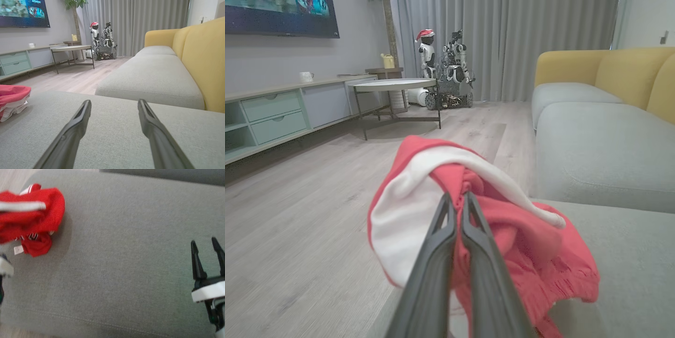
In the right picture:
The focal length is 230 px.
(1) What's the camera's distance to the round table at x=393, y=85?
Solution: Relative to the camera, the round table at x=393, y=85 sits at a depth of 1.92 meters.
(2) Has the pale wooden floor at x=274, y=225 got more than 2.5 meters of space between it and the camera? Return a boolean.
Solution: False
(3) Guess how far the surface at x=476, y=181 is from the lens.
Solution: From the viewpoint of this photo, the surface at x=476, y=181 is 0.12 meters away.
(4) How far off is the surface at x=376, y=30 from whoever took this picture?
Solution: Seen from the camera, the surface at x=376, y=30 lies at a depth of 3.09 meters.
(5) The surface at x=291, y=22 — depth?
Solution: As far as I can tell, the surface at x=291, y=22 is 1.94 meters from the camera.
(6) Let me know the depth of the surface at x=280, y=145.
Solution: The photo places the surface at x=280, y=145 at a depth of 2.11 meters.
(7) Where along the depth axis is the surface at x=234, y=300, counting from the camera?
Solution: The distance between the lens and the surface at x=234, y=300 is 0.68 meters.
(8) Which of the surface at x=414, y=169 and the surface at x=253, y=44 is the camera farther from?
Solution: Of the surface at x=414, y=169 and the surface at x=253, y=44, the one with the larger depth is the surface at x=253, y=44.
